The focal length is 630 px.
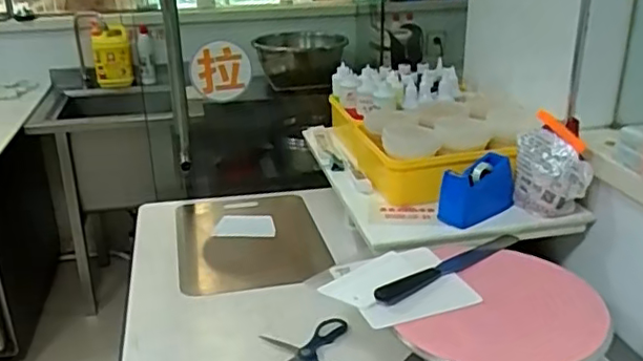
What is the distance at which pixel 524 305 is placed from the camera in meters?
0.82

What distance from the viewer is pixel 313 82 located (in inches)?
102.50

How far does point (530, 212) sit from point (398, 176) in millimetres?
227

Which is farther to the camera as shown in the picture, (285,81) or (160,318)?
(285,81)

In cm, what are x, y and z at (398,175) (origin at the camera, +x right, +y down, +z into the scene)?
(13.6, -0.8, 110.5)

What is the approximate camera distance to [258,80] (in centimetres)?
257.7

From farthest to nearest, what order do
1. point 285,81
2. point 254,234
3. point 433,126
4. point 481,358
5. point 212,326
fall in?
point 285,81, point 254,234, point 433,126, point 212,326, point 481,358

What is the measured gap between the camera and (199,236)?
52.66 inches

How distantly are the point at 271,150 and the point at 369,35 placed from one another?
0.66 m

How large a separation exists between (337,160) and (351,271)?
0.40m

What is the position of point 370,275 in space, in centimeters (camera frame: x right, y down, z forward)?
(6.8, 13.2, 87.2)

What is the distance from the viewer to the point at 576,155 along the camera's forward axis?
3.298ft

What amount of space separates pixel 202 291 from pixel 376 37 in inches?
74.17

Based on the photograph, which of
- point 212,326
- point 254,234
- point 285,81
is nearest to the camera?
point 212,326

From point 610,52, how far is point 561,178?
9.44 inches

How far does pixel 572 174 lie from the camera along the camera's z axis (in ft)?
3.30

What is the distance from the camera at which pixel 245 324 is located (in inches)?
39.90

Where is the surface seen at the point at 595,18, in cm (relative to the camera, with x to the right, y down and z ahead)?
(44.9, -26.6, 103.0)

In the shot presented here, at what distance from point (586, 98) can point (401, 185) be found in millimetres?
353

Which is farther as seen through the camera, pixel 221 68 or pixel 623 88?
pixel 221 68

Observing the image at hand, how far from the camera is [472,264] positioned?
938mm

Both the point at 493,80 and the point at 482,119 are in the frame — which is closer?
the point at 482,119

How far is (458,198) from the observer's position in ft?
3.35
